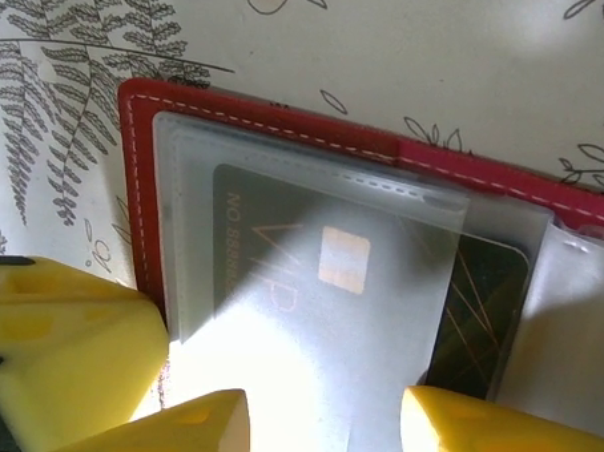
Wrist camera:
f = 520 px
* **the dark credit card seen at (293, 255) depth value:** 3.9 in.
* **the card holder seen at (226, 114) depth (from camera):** 3.8 in.
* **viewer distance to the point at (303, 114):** 3.5 in.
